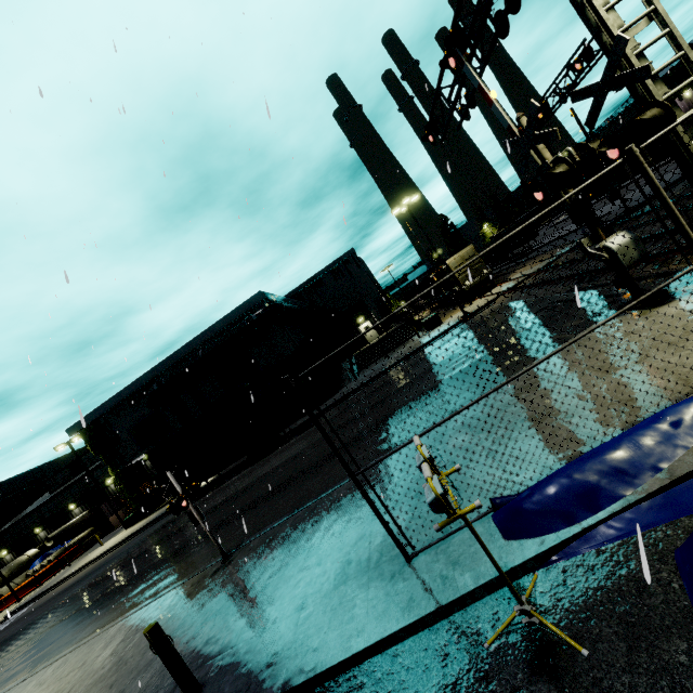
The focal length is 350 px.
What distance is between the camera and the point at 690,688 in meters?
2.30

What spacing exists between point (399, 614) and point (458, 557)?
983mm

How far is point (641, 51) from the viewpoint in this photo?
615 centimetres

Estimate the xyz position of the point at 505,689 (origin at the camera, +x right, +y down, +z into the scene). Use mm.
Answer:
(1340, 2896, 2928)

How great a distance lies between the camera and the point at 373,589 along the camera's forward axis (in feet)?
15.7

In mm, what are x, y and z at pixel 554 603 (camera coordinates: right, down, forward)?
(1990, 2456, 3309)

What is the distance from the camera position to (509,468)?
5.39 metres

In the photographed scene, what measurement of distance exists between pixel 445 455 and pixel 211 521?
1317cm

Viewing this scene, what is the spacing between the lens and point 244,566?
8.16 metres

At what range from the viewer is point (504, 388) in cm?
840

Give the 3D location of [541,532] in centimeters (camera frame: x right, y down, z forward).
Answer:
(221, 210, 392)

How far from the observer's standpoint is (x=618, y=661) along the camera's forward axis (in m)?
2.64

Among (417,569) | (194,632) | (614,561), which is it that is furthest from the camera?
(194,632)

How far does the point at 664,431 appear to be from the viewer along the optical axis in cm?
400

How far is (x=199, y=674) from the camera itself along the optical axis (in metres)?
5.44

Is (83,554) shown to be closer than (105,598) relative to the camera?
No

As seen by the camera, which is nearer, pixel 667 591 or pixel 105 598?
pixel 667 591

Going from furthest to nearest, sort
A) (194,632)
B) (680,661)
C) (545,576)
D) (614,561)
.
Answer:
(194,632), (545,576), (614,561), (680,661)

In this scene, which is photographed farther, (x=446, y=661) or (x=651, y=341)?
(x=651, y=341)

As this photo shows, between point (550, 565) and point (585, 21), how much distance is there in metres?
9.40

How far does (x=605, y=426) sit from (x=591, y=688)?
3293 mm

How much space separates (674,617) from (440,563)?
7.64 ft

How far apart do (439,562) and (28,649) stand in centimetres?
2076
